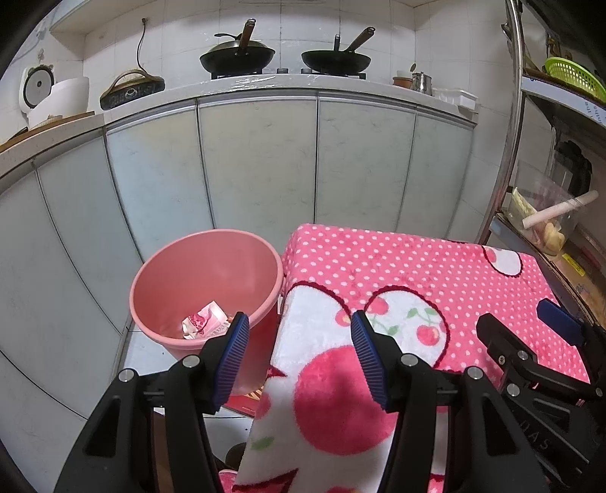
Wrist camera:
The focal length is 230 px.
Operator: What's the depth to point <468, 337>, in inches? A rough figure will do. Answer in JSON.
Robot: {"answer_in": 9}
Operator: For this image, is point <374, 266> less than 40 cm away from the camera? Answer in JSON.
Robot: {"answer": true}
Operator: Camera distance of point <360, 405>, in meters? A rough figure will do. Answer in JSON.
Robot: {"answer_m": 0.17}
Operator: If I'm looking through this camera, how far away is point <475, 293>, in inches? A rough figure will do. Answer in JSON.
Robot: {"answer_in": 11}
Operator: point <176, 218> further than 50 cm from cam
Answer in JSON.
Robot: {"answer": true}
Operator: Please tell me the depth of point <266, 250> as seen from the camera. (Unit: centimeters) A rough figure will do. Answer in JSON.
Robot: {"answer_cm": 34}
